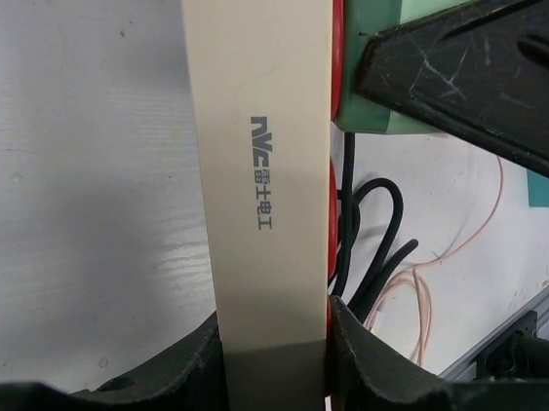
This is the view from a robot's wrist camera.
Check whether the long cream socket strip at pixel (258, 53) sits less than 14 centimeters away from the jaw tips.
yes
